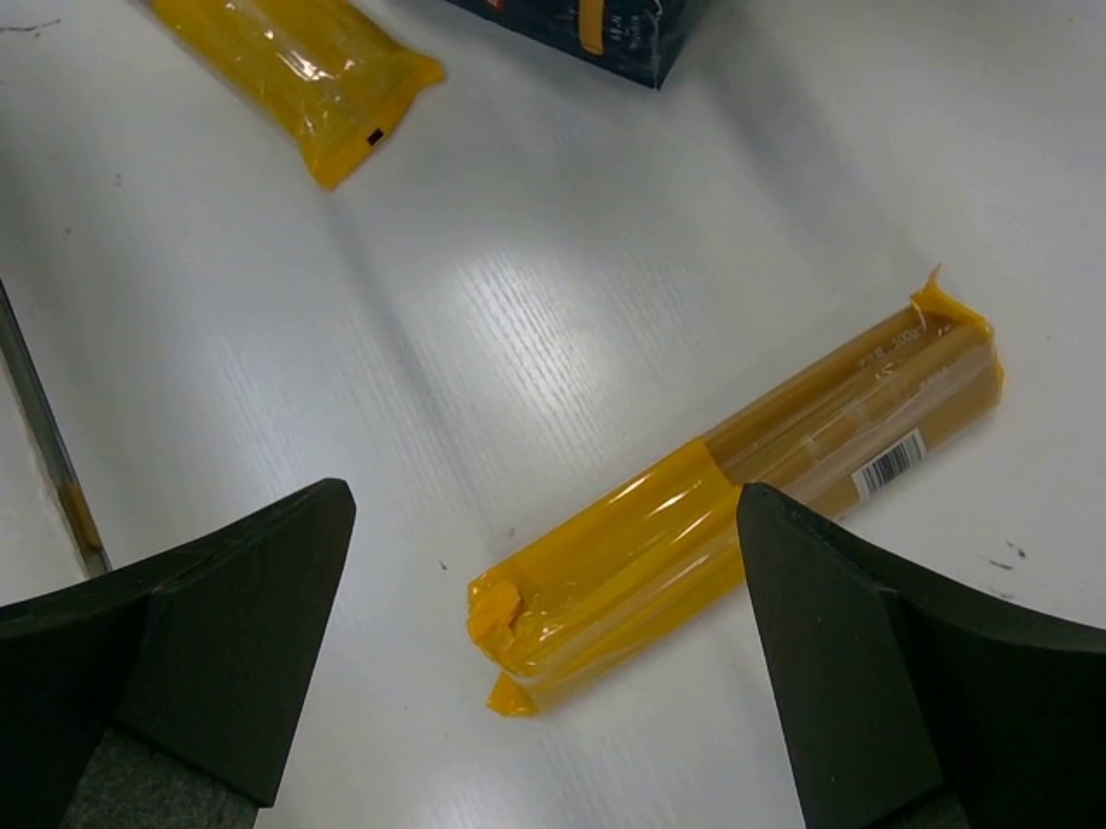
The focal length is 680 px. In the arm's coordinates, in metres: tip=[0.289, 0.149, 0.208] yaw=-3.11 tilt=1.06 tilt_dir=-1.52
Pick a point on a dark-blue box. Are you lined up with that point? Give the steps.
Dark-blue box: pixel (631, 38)
Spot straight below the gripper: (572, 517)
Gap right in the picture ≈ 0.032 m
Gap up in the picture ≈ 0.243 m
Picture right, in the arm's axes = (cos(yaw), sin(yaw)) = (cos(-3.11), sin(-3.11)) = (-1.000, -0.032)
Picture up, in the arm's axes = (-sin(yaw), cos(yaw)) = (0.032, -1.000)
Move = gap right × picture right + gap up × picture up = 0.032 × (-1.000, -0.032) + 0.243 × (0.032, -1.000) = (-0.024, -0.244) m
Goal = tip + move = (0.289, 0.149) + (-0.024, -0.244) = (0.265, -0.095) m
Length of the move = √((-0.024)² + (-0.244)²) = 0.245 m
Lined up (within 0.02 m)? 0.245 ≥ 0.02, so no
